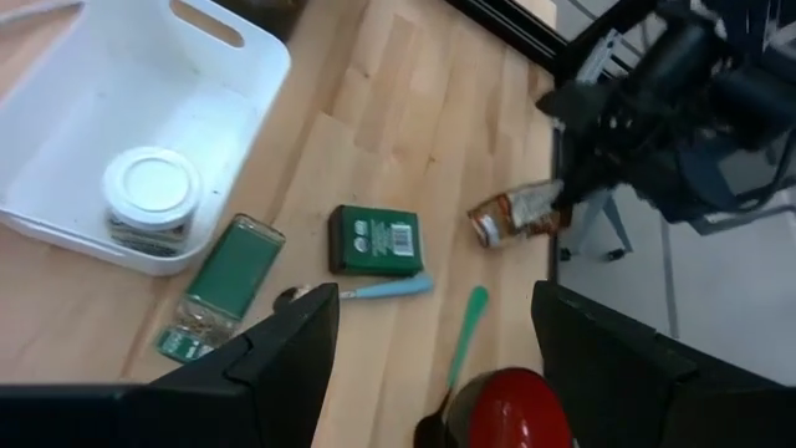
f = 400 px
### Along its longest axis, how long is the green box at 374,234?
0.085 m.

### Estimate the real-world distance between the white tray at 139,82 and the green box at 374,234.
0.232 m.

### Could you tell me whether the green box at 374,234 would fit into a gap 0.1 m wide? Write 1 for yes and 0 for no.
1

